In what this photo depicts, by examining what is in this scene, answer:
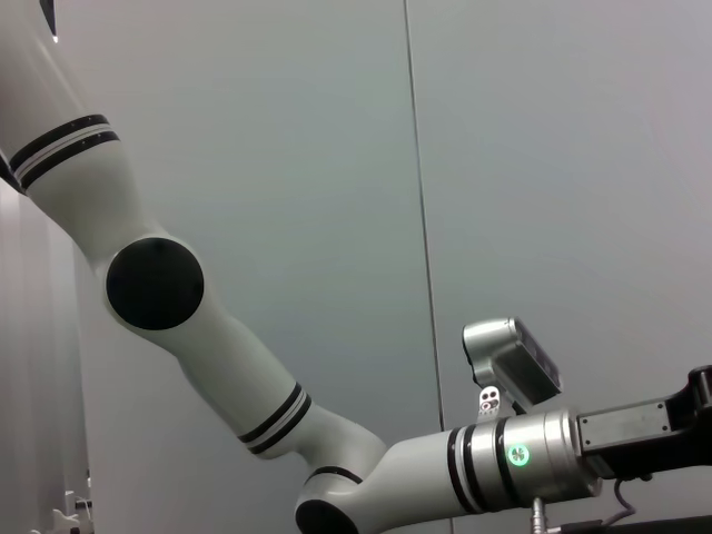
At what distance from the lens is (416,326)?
801mm

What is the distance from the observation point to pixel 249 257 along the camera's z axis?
801mm

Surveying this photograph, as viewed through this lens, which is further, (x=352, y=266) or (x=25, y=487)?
(x=25, y=487)

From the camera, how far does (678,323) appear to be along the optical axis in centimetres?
79.9

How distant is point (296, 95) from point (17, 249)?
86.57 inches

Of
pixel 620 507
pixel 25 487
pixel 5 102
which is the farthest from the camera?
pixel 25 487

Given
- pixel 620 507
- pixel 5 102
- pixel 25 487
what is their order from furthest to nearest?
pixel 25 487
pixel 620 507
pixel 5 102

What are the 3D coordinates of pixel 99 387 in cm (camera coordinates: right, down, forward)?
(-30.7, 13.9, 79.1)

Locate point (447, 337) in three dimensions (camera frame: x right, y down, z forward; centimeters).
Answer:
(10.0, 8.2, 80.0)

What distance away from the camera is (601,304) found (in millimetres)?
800

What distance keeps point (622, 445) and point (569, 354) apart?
1.128ft

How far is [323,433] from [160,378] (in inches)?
11.84

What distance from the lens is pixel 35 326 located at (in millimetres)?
2650

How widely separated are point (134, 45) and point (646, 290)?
26.57 inches

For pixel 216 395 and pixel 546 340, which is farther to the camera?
pixel 546 340

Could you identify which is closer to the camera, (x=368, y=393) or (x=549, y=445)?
(x=549, y=445)

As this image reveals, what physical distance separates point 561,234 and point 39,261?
7.801ft

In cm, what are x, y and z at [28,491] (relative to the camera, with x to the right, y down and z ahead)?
(-128.1, 85.1, 259.8)

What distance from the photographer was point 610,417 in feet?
1.550

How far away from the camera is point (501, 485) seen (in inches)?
19.20

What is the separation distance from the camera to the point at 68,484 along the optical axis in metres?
2.659

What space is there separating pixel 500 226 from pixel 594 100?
188 millimetres

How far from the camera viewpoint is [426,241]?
0.804 metres
